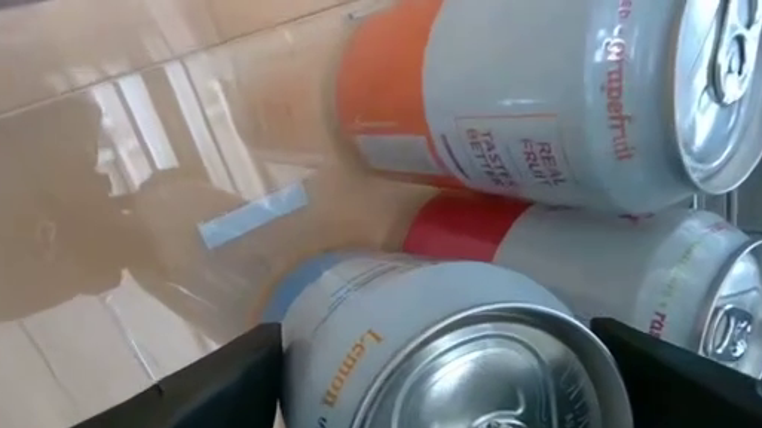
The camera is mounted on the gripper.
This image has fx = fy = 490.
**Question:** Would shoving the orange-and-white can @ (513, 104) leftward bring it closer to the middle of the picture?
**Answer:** yes

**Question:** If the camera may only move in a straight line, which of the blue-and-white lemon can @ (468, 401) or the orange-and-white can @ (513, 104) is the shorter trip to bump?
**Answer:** the blue-and-white lemon can

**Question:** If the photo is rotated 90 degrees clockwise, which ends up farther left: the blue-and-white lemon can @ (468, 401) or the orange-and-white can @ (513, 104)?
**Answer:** the blue-and-white lemon can

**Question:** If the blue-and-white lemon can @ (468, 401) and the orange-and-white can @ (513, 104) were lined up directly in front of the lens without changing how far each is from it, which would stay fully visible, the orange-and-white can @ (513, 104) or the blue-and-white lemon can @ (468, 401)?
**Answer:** the blue-and-white lemon can

